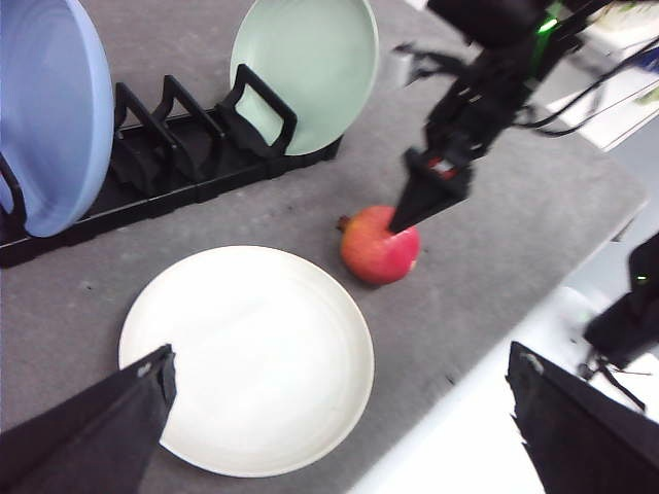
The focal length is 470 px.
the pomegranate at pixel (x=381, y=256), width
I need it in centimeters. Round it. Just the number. 8
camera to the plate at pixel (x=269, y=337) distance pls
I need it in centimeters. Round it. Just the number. 42
